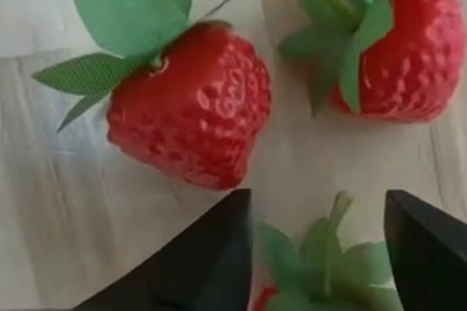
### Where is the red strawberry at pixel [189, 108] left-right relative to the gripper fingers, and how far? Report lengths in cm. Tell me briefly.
For the red strawberry at pixel [189, 108]: 2.7 cm to the left.

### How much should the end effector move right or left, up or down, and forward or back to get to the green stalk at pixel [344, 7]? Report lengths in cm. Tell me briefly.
Move 0.1 cm to the right, 4.5 cm up and 0.1 cm forward.

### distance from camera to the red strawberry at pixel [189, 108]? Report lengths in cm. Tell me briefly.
Roughly 8.3 cm.

